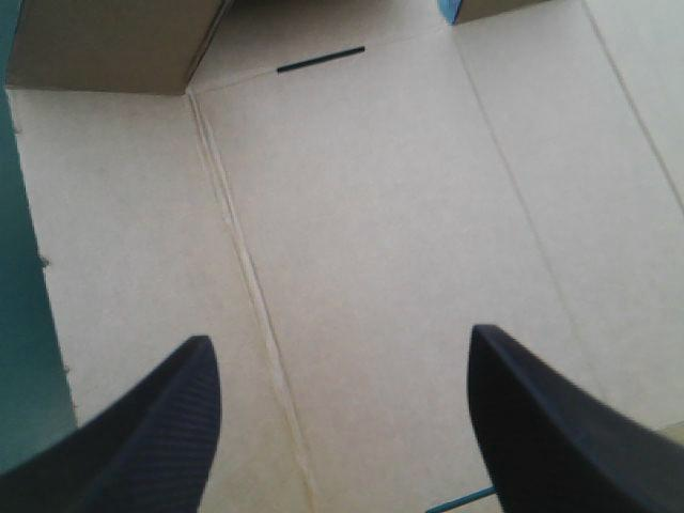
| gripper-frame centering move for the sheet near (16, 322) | left 7 inches, down 3 inches |
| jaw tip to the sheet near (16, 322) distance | 10 inches |
